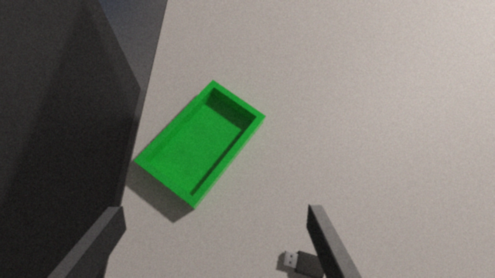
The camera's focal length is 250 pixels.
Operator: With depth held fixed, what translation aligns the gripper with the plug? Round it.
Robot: Right 7 cm, down 11 cm.
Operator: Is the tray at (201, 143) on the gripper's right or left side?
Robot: Left.
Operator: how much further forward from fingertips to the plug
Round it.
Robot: 8 cm.
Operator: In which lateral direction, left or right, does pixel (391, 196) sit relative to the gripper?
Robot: Right.
